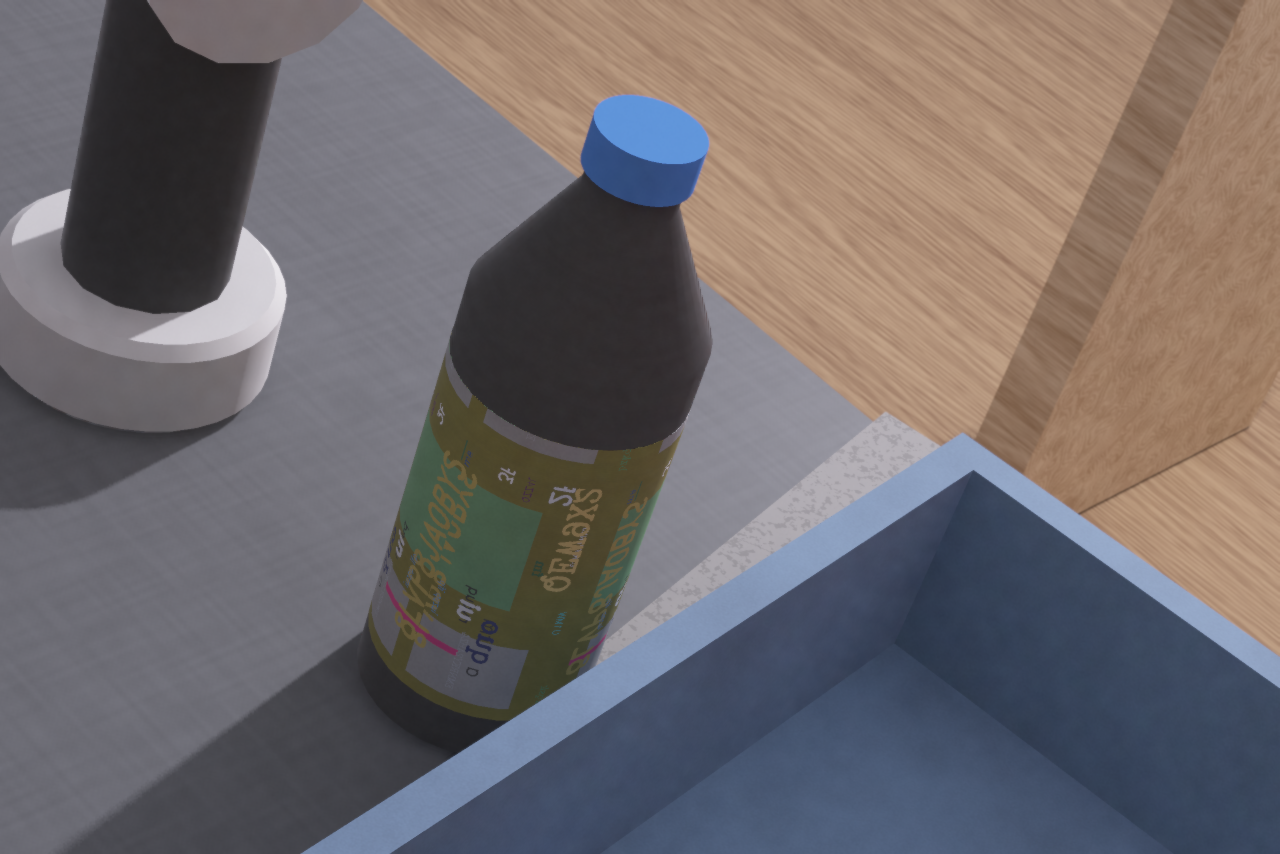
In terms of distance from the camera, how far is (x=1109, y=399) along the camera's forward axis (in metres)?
2.143

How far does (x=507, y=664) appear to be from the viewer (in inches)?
30.02

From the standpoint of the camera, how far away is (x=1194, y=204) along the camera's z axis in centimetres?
202.1

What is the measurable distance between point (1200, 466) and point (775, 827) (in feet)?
5.350

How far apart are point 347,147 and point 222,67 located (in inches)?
8.50

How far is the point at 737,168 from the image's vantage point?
2528mm

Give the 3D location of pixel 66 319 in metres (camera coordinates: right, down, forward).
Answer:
(-0.171, -0.032, 0.834)

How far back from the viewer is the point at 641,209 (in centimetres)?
69.6

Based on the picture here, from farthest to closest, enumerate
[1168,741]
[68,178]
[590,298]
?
1. [68,178]
2. [1168,741]
3. [590,298]

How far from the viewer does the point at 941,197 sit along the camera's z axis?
2.589 meters

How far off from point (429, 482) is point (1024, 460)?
4.604ft

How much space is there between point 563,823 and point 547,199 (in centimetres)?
35.0

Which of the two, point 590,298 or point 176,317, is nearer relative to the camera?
point 590,298

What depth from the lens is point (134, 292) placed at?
84.2 cm

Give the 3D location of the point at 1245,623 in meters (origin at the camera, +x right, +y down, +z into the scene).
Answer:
(0.478, 0.155, 2.205)

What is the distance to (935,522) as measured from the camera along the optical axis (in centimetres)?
82.8

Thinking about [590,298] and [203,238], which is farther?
[203,238]

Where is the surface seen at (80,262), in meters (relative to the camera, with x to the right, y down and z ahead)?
(-0.169, -0.050, 0.844)

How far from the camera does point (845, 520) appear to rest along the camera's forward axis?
790mm

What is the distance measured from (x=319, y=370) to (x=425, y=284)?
69 millimetres

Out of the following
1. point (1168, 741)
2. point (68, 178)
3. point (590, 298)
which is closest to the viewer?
point (590, 298)

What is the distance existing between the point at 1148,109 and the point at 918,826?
1213mm

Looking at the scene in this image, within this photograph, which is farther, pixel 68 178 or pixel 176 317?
pixel 68 178
